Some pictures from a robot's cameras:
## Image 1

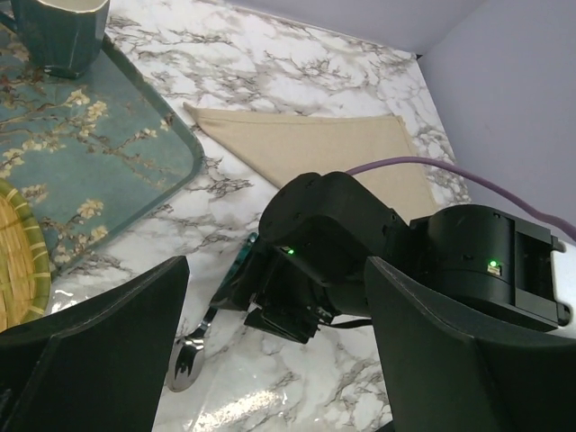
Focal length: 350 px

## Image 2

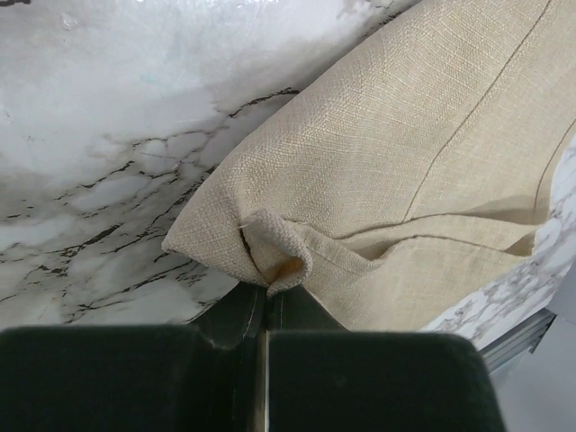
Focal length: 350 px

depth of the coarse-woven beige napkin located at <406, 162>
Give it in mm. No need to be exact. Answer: 178 mm
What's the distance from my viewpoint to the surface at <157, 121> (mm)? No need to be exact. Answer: 113 mm
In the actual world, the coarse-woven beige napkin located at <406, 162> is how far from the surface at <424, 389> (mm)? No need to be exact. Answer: 162 mm
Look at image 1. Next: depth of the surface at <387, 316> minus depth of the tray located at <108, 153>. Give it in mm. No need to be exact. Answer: -295 mm
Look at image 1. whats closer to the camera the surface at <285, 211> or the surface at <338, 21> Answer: the surface at <285, 211>
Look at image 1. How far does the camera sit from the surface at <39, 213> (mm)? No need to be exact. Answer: 358 mm
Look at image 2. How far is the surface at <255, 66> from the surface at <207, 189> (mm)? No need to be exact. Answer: 47 mm
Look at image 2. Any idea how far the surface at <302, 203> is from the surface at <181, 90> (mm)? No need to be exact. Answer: 66 mm
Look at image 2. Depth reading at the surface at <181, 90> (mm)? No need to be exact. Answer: 113 mm
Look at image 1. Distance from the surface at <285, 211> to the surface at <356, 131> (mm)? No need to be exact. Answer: 481 mm
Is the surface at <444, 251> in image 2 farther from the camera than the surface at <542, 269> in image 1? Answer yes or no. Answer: yes
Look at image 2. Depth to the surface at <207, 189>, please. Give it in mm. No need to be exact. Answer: 112 mm
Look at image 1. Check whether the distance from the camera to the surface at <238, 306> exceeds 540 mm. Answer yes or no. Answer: no
